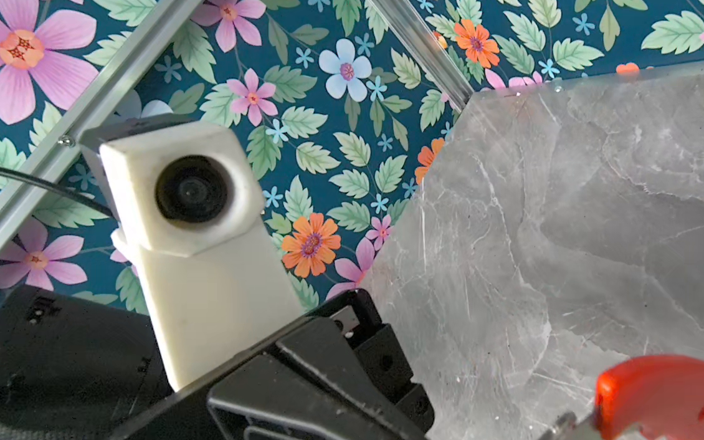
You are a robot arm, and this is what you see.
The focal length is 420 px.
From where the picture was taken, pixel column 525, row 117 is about 0.592 m away.
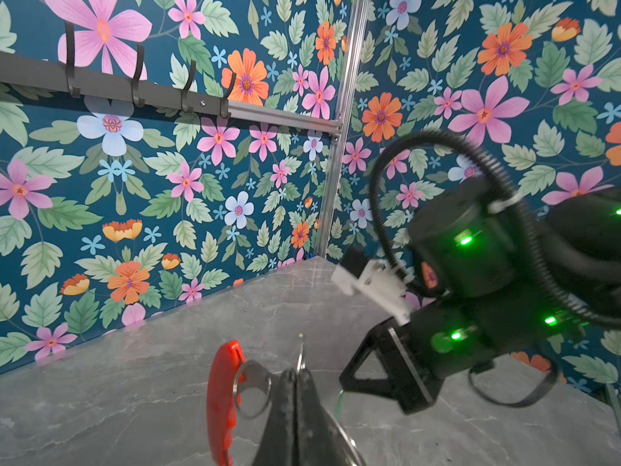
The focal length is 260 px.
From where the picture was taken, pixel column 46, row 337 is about 0.408 m away.
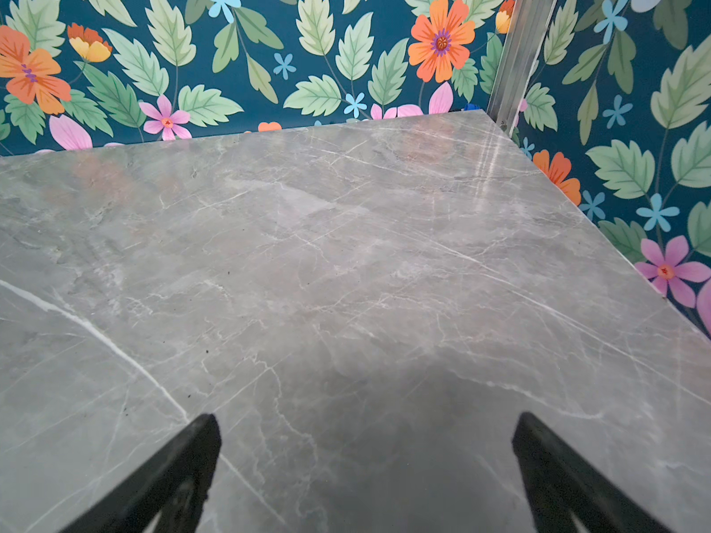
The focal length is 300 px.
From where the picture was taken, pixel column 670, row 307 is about 0.205 m away.
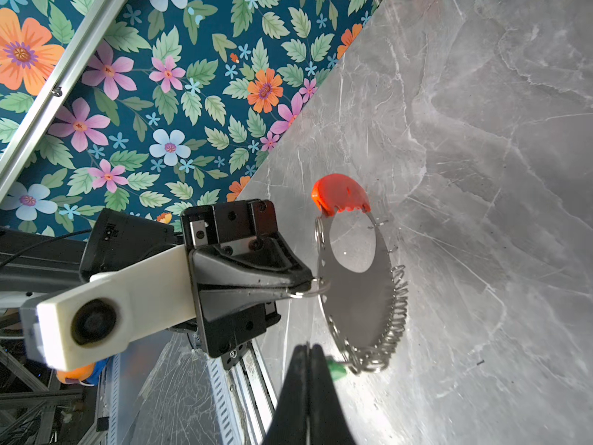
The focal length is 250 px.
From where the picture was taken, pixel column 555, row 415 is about 0.213 m away.
